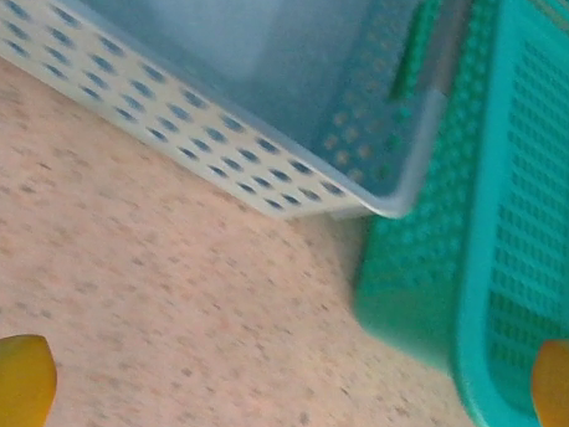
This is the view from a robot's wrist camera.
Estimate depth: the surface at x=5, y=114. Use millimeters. 191
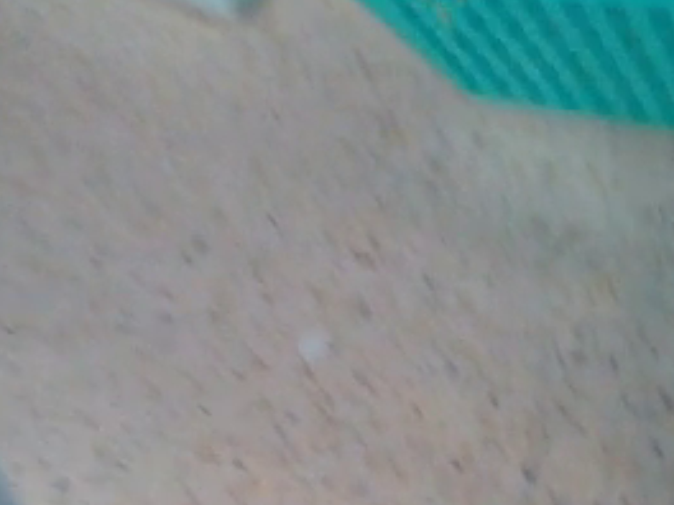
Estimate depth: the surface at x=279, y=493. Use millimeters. 282
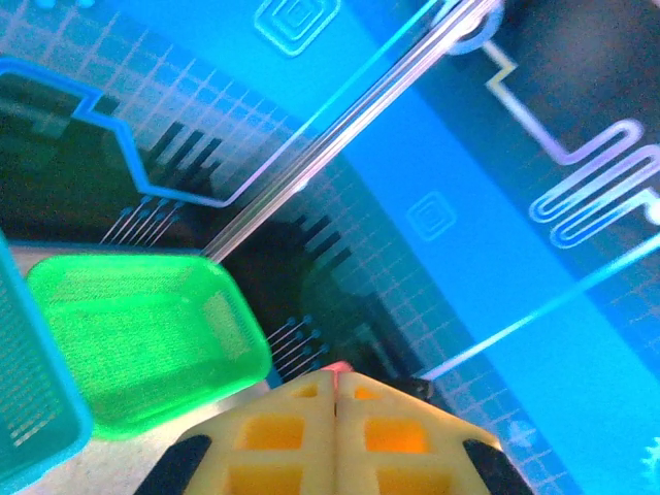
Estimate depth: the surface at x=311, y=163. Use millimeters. 858
